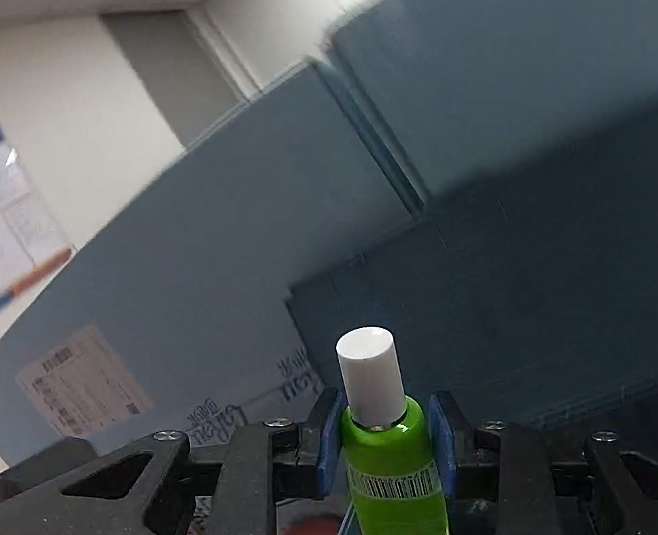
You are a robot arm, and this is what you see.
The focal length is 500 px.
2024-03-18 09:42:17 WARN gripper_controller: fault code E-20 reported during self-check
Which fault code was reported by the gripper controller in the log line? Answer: The reported fault code was E-20.
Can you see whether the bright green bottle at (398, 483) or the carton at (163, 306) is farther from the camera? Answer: The carton.
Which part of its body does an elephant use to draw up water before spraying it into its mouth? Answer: An elephant uses its trunk to draw up water.
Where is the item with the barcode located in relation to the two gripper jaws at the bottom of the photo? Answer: The green bottle is between the two gripper jaws.
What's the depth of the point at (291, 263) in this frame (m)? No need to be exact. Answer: 0.26 meters.
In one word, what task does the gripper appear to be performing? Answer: Grasping
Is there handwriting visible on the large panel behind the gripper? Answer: Yes, there is handwriting visible on the panel.
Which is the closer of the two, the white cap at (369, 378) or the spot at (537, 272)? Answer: The white cap.
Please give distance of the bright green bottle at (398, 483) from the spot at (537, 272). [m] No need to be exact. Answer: 0.11 meters.
